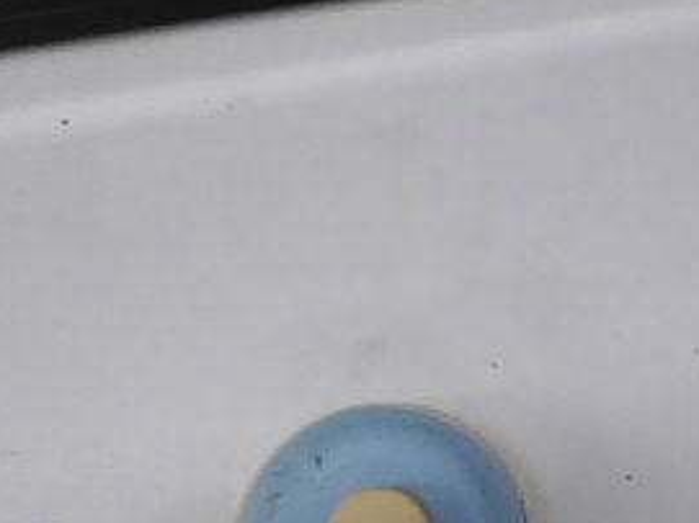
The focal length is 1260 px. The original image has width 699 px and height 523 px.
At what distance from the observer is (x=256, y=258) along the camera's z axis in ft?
0.989

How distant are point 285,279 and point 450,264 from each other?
3.9cm

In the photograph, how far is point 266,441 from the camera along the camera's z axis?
0.945 ft

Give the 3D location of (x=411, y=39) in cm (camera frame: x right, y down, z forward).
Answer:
(1.6, -5.5, 31.8)

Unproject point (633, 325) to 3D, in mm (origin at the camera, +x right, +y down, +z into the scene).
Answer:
(67, 15, 293)

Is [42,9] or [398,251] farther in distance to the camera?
[42,9]

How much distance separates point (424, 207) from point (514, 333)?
0.038m

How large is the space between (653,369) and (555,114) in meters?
0.068

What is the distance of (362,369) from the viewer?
0.960 feet

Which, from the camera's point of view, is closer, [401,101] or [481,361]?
[481,361]

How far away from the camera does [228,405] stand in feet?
0.954

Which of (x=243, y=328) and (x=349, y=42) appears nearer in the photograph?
(x=243, y=328)

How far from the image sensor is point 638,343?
0.291m

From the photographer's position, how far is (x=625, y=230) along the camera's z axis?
30.0 cm

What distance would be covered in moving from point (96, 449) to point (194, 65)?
0.312 feet

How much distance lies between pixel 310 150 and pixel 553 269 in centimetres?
6.5

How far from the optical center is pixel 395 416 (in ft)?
0.856

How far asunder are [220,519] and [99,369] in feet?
0.143

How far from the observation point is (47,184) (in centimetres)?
30.9

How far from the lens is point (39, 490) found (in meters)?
0.286

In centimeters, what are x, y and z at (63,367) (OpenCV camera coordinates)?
(-6.3, 2.4, 29.5)
